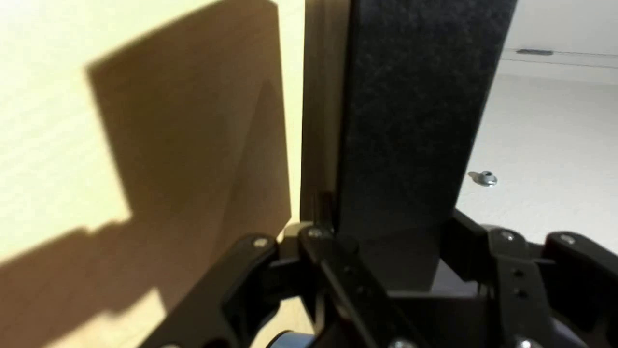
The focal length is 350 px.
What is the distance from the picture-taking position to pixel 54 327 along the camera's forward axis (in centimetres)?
18.2

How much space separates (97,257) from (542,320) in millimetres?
204

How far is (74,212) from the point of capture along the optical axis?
6.97 inches

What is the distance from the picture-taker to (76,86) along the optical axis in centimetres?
16.4

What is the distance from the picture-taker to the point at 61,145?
0.540ft

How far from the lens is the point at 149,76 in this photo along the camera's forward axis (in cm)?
19.4

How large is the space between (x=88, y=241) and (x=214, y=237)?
0.10m

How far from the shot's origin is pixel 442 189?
130 millimetres

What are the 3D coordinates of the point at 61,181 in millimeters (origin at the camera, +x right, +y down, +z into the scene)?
(-119, 3, 168)

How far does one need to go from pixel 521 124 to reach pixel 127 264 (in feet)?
4.75

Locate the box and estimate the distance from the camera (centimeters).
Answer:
(410, 111), 11.3 centimeters

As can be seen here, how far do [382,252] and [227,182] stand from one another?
0.16 metres

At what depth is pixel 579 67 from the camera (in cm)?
154.2

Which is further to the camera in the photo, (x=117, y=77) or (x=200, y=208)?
(x=200, y=208)

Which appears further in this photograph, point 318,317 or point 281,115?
point 281,115

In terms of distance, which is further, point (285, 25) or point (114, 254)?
point (285, 25)

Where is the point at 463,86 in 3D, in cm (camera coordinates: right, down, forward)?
(4.7, -2.7, 10.9)

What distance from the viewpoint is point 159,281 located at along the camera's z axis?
0.769 feet
